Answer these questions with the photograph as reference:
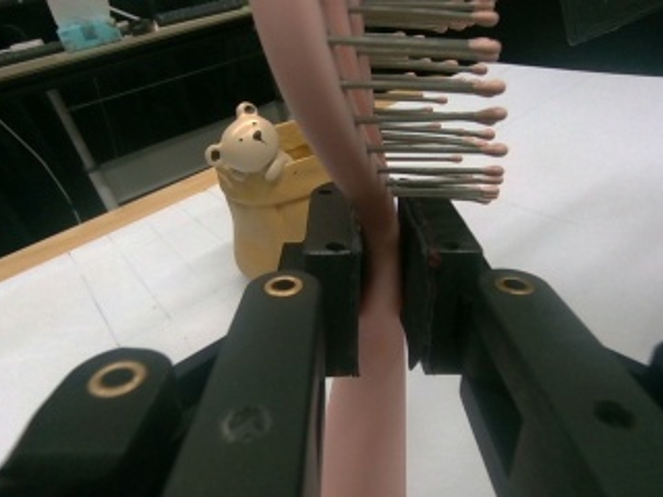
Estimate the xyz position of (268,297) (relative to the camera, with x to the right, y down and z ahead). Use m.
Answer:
(-0.011, 0.008, 0.076)

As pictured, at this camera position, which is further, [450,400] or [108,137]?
[108,137]

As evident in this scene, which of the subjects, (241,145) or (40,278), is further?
(40,278)

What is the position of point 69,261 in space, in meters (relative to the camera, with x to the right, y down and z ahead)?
(-0.200, 0.010, 0.351)

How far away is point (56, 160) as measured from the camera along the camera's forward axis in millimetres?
1469

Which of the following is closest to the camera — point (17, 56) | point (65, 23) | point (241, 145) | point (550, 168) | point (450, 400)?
point (450, 400)

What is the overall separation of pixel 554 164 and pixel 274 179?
8.81 inches

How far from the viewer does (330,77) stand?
7.5 cm

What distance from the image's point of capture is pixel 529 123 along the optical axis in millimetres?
399

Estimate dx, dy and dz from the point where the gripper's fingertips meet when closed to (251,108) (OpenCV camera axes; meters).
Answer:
(-0.047, -0.062, 0.109)

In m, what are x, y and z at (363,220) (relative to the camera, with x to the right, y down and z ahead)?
(0.007, -0.006, 0.096)

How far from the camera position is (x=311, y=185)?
0.752 ft

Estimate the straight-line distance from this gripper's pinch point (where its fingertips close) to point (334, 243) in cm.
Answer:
2.1

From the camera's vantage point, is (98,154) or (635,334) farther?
(98,154)

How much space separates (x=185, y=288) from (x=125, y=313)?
0.038 metres

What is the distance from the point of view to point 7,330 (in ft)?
0.955

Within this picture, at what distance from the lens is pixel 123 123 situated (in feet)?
5.208

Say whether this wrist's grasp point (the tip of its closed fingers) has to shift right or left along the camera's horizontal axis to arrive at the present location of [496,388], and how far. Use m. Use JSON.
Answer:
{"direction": "right", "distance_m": 0.019}

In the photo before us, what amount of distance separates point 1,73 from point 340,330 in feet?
4.126

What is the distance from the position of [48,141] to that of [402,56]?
1.660 m

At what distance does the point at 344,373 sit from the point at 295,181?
0.487 ft

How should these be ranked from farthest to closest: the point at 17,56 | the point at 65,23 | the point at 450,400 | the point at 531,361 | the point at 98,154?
the point at 98,154 → the point at 17,56 → the point at 65,23 → the point at 450,400 → the point at 531,361

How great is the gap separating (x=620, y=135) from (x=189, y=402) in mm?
388

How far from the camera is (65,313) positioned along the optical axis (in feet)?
0.961

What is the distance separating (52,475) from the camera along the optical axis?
0.048 meters

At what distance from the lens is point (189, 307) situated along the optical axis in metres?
0.273

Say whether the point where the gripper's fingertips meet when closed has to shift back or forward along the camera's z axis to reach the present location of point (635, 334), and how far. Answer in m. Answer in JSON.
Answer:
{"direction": "forward", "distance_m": 0.084}
